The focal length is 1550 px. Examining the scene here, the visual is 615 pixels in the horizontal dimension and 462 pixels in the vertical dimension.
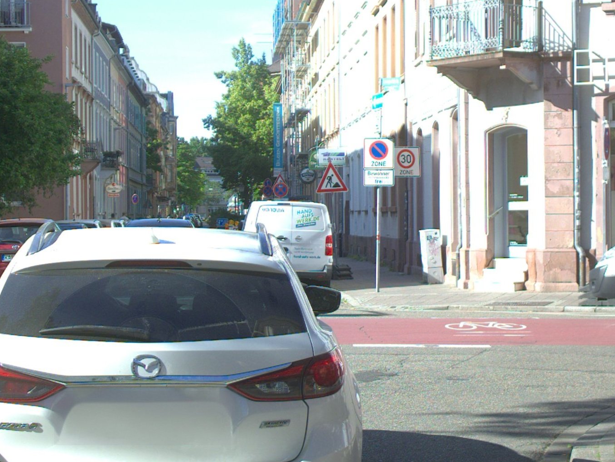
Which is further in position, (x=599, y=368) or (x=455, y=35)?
(x=455, y=35)

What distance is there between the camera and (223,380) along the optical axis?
582cm

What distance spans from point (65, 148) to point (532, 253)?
57.0 feet

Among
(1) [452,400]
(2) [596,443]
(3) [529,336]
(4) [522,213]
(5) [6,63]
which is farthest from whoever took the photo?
(5) [6,63]

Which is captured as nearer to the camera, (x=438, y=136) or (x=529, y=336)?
(x=529, y=336)

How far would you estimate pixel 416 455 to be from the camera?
32.1 ft

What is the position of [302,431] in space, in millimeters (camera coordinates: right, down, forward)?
(-17, 755, 5891)

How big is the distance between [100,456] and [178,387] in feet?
1.27

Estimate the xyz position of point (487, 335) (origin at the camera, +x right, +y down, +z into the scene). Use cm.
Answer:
(213, 123, 1841)

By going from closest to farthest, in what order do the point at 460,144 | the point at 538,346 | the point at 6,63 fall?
the point at 538,346
the point at 460,144
the point at 6,63

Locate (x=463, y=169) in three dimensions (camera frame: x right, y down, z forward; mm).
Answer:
(3219, -1268, 32201)

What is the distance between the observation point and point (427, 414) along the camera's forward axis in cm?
1176

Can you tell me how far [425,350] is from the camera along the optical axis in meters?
16.7

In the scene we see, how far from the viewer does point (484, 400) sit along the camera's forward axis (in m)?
12.6

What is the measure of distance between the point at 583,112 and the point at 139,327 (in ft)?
72.0

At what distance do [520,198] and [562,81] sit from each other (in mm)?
2561

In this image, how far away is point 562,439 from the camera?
1052 centimetres

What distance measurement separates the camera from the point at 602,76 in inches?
1087

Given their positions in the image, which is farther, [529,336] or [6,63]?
[6,63]

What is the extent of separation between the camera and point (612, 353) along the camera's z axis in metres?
16.4

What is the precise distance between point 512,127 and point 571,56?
6.39 feet

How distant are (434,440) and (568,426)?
121 centimetres

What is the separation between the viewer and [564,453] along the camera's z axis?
10075 millimetres
